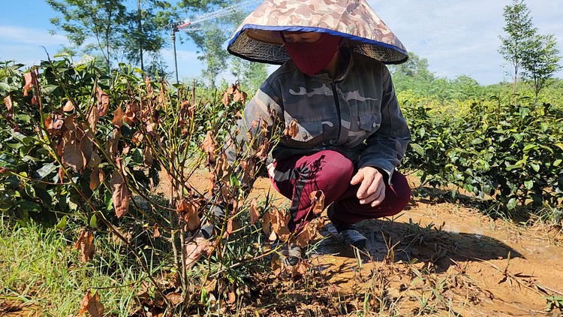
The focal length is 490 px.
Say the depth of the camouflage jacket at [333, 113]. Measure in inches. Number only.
62.1
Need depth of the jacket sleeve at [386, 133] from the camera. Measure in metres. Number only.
1.700
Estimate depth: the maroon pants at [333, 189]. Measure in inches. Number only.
60.4
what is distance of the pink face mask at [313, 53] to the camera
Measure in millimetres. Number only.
1454
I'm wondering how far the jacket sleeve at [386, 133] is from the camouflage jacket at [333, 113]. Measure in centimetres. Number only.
24.2
